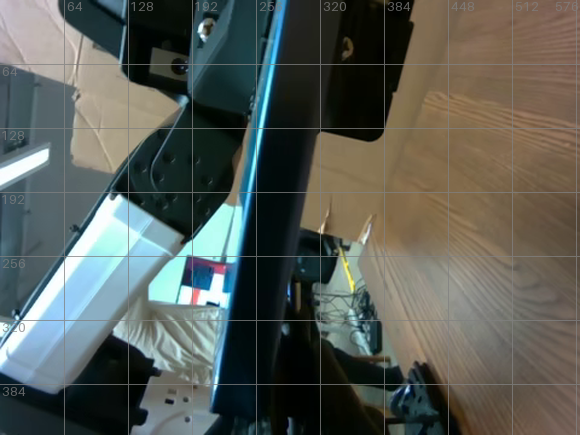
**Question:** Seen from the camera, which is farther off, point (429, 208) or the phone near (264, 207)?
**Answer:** Point (429, 208).

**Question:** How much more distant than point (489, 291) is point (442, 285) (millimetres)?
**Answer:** Point (442, 285) is 98 millimetres farther back.

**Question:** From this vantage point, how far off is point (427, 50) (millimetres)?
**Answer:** Estimated at 803 millimetres.

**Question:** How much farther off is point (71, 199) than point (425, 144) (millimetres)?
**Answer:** Around 2718 millimetres deeper.

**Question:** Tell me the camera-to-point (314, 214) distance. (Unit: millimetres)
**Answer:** Its depth is about 884 millimetres.

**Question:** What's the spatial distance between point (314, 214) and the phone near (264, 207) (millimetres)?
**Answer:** About 830 millimetres, straight-line.

